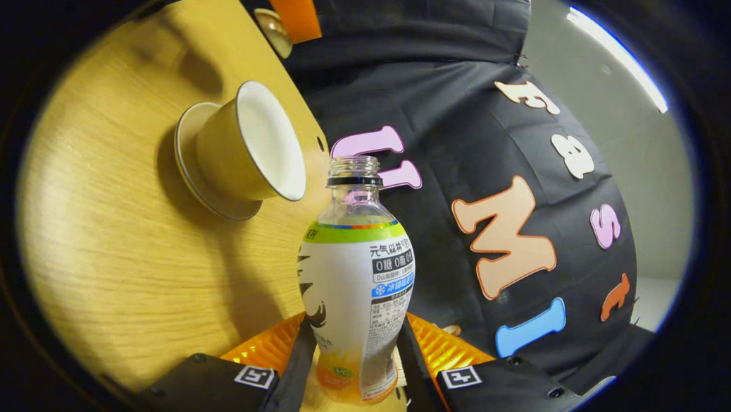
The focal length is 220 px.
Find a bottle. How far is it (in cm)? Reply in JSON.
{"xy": [355, 253], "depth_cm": 8.7}
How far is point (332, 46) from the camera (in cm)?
68.7
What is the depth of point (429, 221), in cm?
66.8
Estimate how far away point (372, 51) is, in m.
0.716
